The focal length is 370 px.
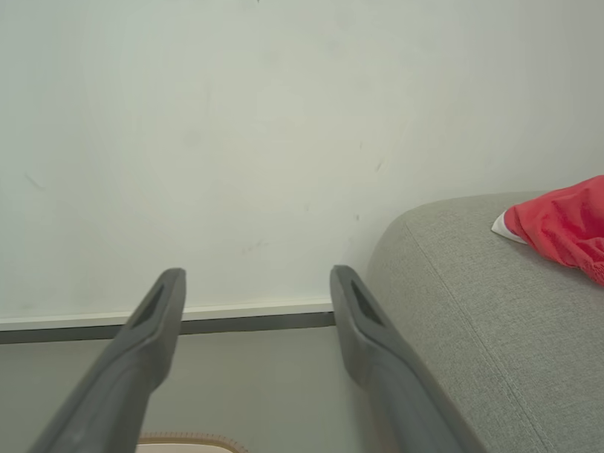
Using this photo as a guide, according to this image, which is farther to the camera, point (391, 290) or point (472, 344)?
point (391, 290)

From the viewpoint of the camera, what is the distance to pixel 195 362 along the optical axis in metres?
0.683

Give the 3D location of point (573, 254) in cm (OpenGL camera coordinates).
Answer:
(23.5, -2.5, -32.9)

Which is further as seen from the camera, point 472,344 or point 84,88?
point 84,88

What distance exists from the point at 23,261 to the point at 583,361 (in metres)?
0.825

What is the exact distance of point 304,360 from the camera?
2.244 ft

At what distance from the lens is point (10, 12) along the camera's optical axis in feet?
1.602

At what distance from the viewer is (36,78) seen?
52.4 cm

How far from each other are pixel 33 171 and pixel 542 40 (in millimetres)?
800

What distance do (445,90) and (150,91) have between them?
0.437 metres

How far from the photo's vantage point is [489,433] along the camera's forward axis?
263mm

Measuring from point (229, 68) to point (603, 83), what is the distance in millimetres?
554

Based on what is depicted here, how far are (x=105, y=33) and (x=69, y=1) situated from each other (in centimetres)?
5.7

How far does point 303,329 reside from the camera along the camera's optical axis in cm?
75.6

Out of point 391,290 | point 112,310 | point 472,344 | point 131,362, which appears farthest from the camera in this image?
point 112,310

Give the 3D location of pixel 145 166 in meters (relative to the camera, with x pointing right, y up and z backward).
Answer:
(-0.257, 0.098, -0.591)

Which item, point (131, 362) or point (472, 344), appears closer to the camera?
point (131, 362)

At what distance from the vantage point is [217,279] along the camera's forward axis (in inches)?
27.17

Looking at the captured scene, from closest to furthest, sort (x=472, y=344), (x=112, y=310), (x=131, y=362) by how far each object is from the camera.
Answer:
(x=131, y=362) < (x=472, y=344) < (x=112, y=310)

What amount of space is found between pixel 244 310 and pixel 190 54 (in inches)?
17.86

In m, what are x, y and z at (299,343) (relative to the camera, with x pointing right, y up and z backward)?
(-0.004, -0.237, -0.723)

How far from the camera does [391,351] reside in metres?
0.082

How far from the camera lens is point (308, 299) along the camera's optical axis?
725mm
